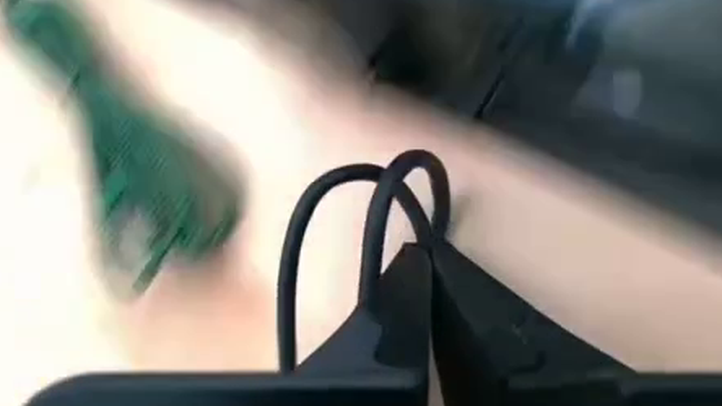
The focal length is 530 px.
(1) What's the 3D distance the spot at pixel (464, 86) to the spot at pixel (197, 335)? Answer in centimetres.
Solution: Somewhere around 8.6 cm.
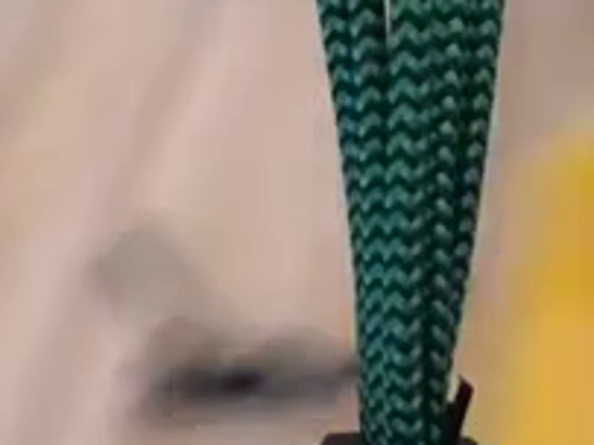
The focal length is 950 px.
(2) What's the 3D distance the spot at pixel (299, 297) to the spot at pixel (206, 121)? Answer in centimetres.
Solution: Somewhere around 9.8 cm.
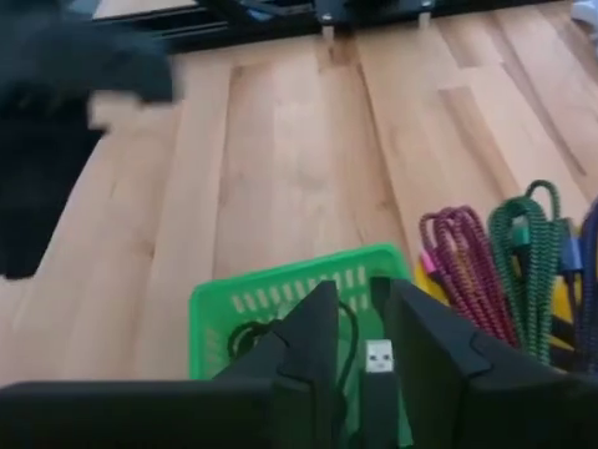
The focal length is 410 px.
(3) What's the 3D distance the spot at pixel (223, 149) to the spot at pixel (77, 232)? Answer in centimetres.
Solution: Somewhere around 13.4 cm.
